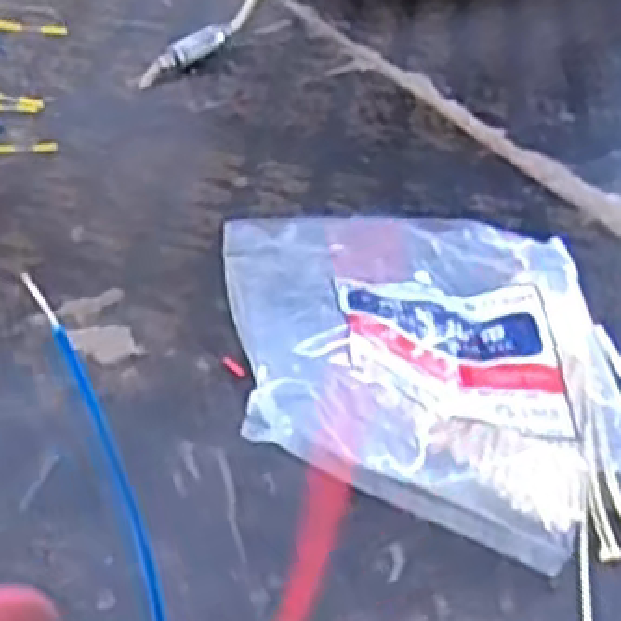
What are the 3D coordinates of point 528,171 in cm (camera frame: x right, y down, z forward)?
(14.7, -9.5, 75.4)

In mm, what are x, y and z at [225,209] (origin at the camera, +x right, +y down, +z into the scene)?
(-53, -64, 681)

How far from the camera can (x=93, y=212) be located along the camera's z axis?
2.153 ft

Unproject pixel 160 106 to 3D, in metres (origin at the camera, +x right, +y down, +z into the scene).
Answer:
(-0.107, -0.146, 0.768)

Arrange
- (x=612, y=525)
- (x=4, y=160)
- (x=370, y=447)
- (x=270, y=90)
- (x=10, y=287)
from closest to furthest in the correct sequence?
(x=370, y=447) < (x=612, y=525) < (x=10, y=287) < (x=4, y=160) < (x=270, y=90)

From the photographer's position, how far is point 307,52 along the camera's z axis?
0.842 metres

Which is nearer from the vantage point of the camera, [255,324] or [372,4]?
[255,324]

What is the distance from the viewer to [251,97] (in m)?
0.794

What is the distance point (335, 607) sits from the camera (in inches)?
18.67

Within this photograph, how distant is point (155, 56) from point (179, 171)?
0.157 metres

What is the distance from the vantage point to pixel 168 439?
531mm

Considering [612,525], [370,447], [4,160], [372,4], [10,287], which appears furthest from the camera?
[372,4]

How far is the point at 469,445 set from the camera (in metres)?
0.535

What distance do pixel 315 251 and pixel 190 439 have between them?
166mm

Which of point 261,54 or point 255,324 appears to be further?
point 261,54

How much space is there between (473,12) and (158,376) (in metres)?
0.540

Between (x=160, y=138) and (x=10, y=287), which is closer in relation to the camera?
(x=10, y=287)

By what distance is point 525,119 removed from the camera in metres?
0.808

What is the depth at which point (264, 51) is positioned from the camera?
841mm

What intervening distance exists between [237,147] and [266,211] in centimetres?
7.5

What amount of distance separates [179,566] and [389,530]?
3.80 inches

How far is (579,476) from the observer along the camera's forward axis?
531mm

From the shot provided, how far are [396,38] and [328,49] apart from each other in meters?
0.068
